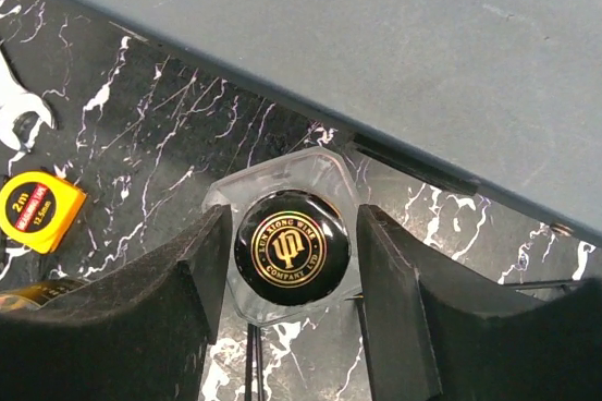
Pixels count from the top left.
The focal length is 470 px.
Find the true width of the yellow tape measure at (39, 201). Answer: ~60 mm
